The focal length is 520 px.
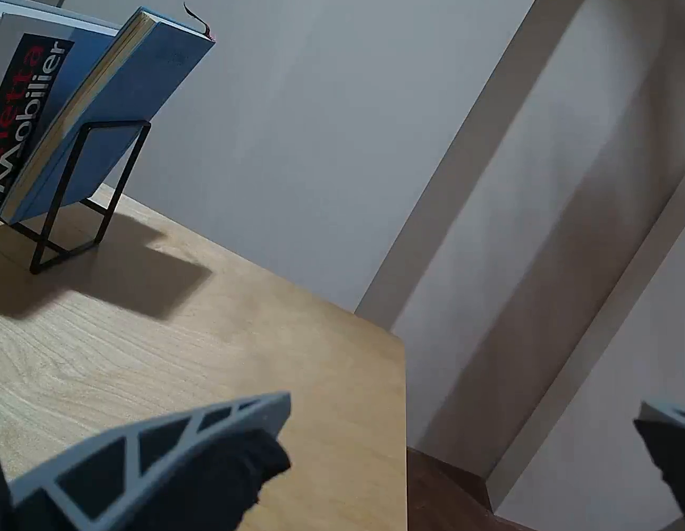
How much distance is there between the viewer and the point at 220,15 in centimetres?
159.6

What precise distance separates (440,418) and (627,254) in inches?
36.08

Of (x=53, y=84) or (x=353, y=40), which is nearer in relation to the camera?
(x=53, y=84)

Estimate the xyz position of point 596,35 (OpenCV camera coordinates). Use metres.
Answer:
(0.797, -0.756, 1.498)

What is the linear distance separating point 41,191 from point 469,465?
184.3cm

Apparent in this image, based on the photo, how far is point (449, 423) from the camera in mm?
1883

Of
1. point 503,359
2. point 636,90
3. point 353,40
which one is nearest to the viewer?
point 353,40

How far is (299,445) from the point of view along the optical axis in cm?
42.9

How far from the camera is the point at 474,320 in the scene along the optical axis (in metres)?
1.775

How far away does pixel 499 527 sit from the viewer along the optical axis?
5.513ft

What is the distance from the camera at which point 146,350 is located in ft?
1.477

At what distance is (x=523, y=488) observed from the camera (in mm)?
1708

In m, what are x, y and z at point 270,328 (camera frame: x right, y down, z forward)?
(-0.080, 0.069, 0.586)

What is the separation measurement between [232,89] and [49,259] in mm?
1279

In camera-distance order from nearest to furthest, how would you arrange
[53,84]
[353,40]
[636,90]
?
[53,84] < [353,40] < [636,90]

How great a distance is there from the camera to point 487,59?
4.508 feet

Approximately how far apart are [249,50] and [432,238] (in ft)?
2.695

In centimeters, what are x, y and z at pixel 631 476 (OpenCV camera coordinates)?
(101.8, 78.4, 166.5)

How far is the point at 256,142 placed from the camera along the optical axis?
149.3 cm

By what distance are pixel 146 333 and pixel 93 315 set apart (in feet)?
0.150

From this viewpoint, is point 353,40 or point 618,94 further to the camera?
point 618,94

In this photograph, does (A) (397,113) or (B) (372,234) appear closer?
(A) (397,113)

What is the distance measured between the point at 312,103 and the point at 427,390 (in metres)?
1.062
